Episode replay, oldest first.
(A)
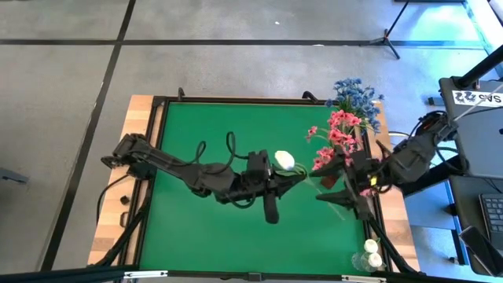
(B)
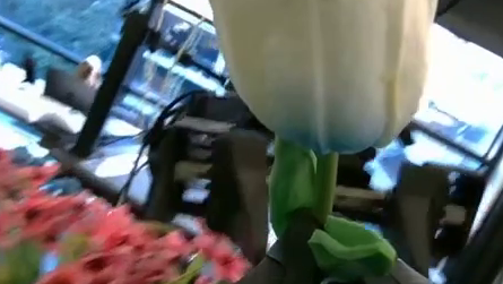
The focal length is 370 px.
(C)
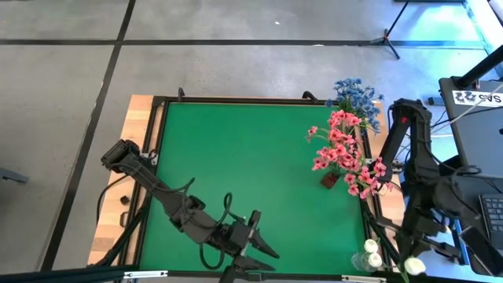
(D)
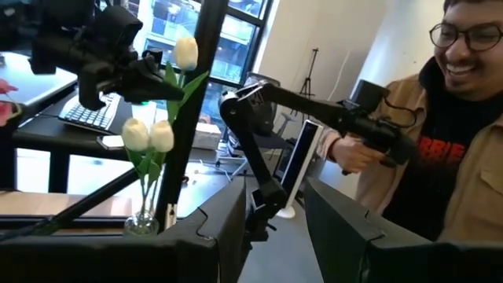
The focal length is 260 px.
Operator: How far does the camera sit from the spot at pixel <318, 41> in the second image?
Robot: about 8.5 cm
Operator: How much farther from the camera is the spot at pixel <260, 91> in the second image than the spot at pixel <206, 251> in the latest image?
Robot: 4.3 cm
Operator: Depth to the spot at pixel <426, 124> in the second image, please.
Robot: about 312.8 cm
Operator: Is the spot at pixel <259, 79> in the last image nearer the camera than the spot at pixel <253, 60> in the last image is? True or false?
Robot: true
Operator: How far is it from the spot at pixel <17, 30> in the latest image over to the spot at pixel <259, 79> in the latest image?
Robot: about 264.1 cm
